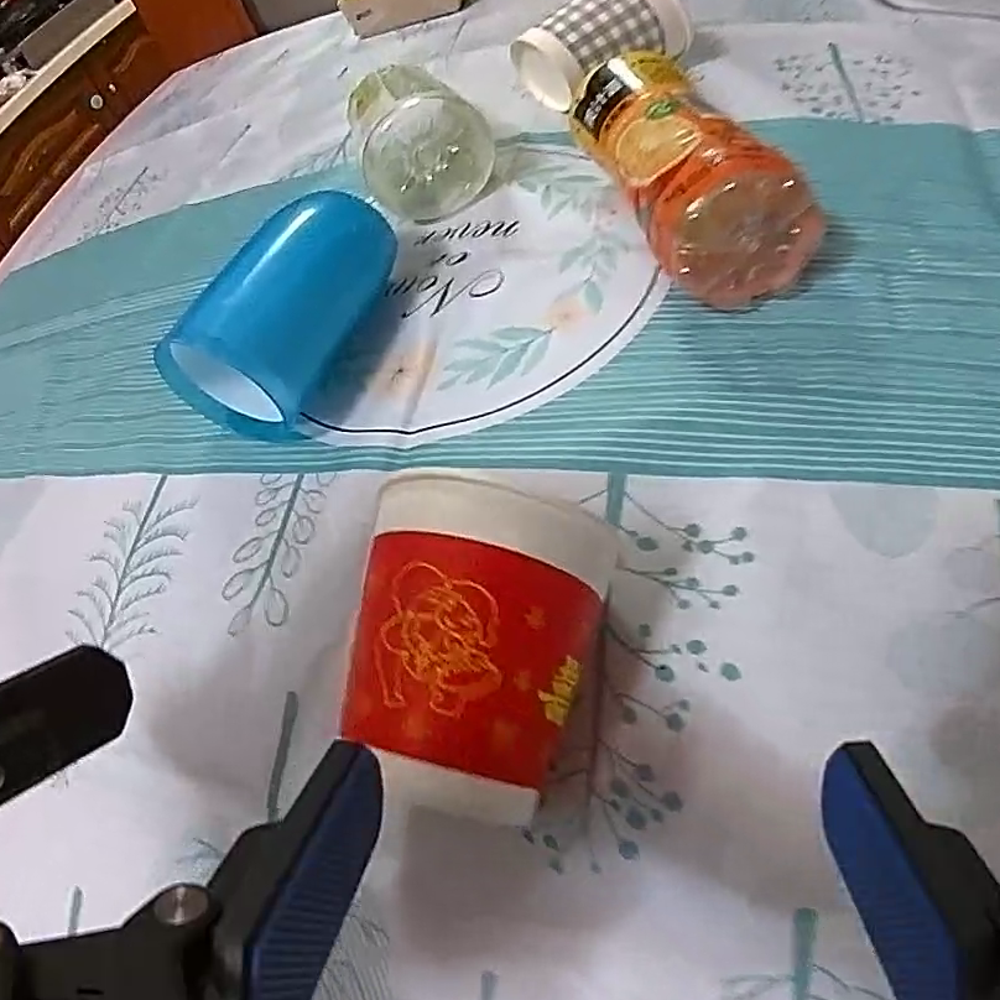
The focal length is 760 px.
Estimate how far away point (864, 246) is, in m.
0.28
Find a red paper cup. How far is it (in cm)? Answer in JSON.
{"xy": [485, 578], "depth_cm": 17.0}
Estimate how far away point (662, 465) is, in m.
0.25
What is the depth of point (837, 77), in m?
0.36
